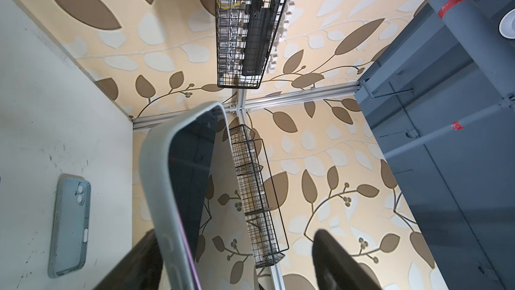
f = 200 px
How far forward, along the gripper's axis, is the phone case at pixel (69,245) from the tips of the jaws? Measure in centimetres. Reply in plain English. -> The along-axis distance from the fingertips to the phone case at pixel (69,245) works out to 17.2 centimetres.
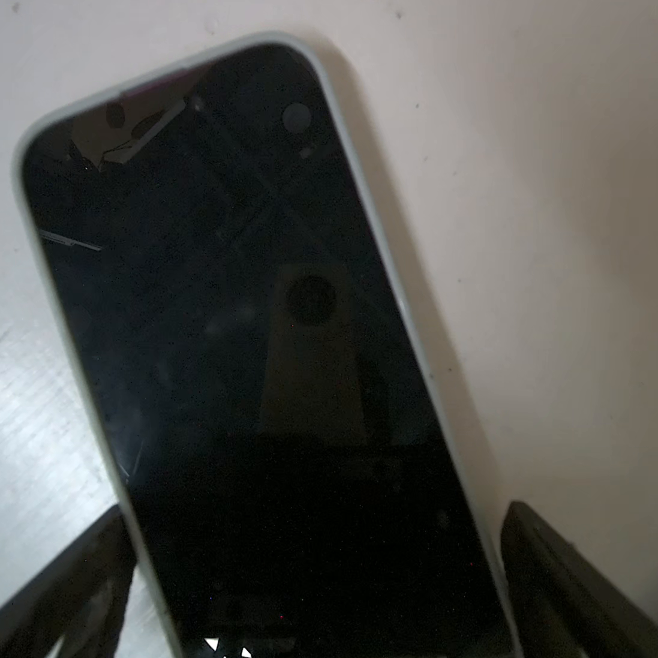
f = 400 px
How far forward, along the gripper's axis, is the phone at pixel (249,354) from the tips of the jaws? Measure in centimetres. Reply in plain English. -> The along-axis distance from the fingertips to the phone at pixel (249,354) works out to 1.6 centimetres.
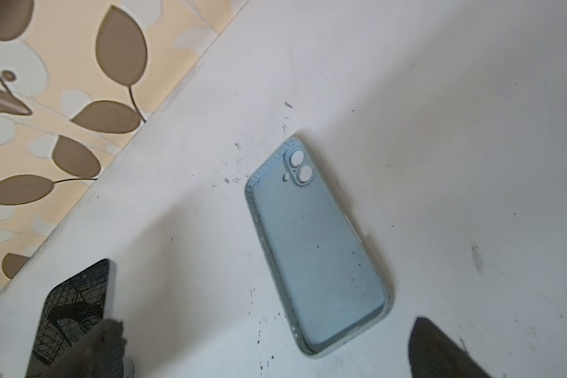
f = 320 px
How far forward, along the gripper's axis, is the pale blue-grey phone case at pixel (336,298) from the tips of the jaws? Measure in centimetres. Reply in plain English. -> The along-axis distance from the fingertips to the pale blue-grey phone case at pixel (336,298) works out to 9.4 centimetres.
